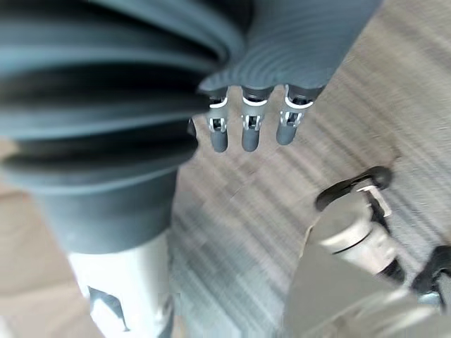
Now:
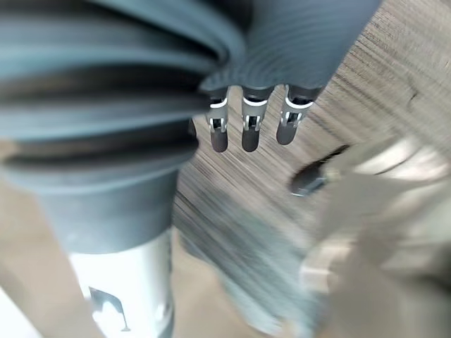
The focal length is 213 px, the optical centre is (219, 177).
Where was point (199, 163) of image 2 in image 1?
[188, 186]
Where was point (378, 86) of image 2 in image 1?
[358, 142]
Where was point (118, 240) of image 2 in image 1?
on the gripper
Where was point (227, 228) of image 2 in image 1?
[207, 249]
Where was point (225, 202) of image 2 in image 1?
[207, 226]
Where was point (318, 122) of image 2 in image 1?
[298, 168]
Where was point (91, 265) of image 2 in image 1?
on the gripper
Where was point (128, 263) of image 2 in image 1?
on the gripper
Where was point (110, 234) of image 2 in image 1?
on the gripper
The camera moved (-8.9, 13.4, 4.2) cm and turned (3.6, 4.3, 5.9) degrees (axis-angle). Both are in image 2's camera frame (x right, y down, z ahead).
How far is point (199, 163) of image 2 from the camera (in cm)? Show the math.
In image 1: (188, 186)
Lens distortion: small
Without the rotation = (188, 186) rotated by (-3.6, -4.3, -5.9) degrees = (173, 204)
Parallax in y = 204 - 163 = 41 px
Pixels from centre = 204 - 177 = 27 px
Depth = (focal length × move down - pixels from centre × move ahead) / parallax = (213 × 13.4 - 27 × 4.2) / 41 = (2854.2 - 113.4) / 41 = 2740.8 / 41 = 66.8 cm
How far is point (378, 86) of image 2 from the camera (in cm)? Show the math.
In image 1: (358, 142)
Lens distortion: small
Without the rotation = (358, 142) rotated by (-3.6, -4.3, -5.9) degrees = (332, 144)
Parallax in y = 144 - 86 = 58 px
Pixels from centre = 144 - 177 = -33 px
Depth = (focal length × move down - pixels from centre × move ahead) / parallax = (213 × 13.4 - (-33) × 4.2) / 58 = (2854.2 - (-138.6)) / 58 = 2992.8 / 58 = 51.6 cm
